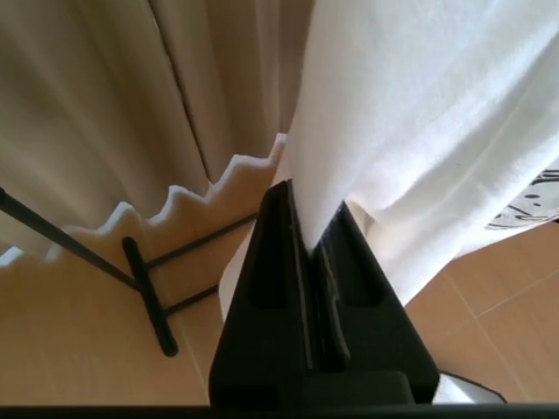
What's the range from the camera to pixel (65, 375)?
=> 109.8 centimetres
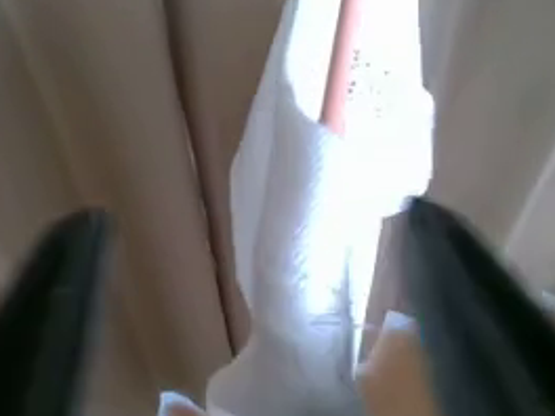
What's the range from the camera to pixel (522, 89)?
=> 80.6 centimetres
